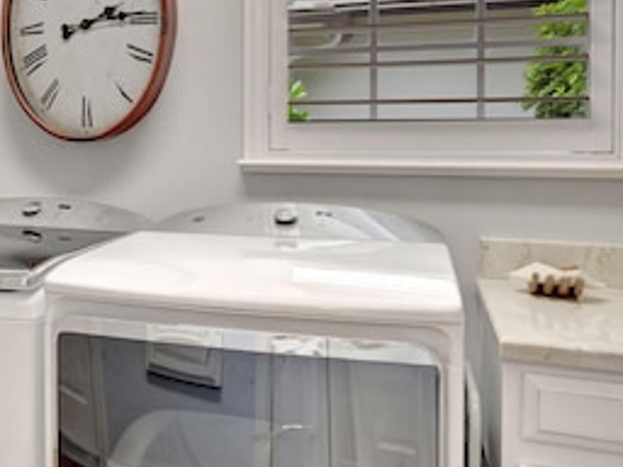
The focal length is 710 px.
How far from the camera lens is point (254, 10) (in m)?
1.93

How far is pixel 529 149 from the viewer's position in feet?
6.29

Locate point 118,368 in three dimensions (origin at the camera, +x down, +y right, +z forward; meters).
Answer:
(0.24, -0.35, 1.26)

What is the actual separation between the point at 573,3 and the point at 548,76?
0.18 meters

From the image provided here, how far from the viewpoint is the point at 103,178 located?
2.08 meters

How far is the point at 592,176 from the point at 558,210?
11cm

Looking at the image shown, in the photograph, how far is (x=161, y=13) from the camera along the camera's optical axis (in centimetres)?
194

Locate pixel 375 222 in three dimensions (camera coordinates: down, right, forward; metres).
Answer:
(-0.03, 0.14, 1.83)

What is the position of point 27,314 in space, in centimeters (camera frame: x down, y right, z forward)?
(15, -51, 124)

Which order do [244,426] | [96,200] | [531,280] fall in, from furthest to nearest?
[96,200], [531,280], [244,426]

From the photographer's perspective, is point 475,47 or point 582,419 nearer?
point 582,419

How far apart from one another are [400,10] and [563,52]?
0.39 m

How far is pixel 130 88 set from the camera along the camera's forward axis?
1.99 metres

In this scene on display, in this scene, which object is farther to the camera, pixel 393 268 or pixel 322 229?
pixel 322 229

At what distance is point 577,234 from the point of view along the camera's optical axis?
1.93 metres

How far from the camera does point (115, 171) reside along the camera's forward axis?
6.78ft

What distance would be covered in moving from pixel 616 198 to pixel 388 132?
0.53 meters

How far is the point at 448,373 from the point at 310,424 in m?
0.23

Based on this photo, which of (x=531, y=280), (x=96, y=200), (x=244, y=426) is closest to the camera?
(x=244, y=426)

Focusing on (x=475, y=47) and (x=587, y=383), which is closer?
(x=587, y=383)

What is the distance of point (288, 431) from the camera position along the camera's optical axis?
1.23m

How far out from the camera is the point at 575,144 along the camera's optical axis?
74.9 inches

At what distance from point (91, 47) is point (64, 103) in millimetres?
188
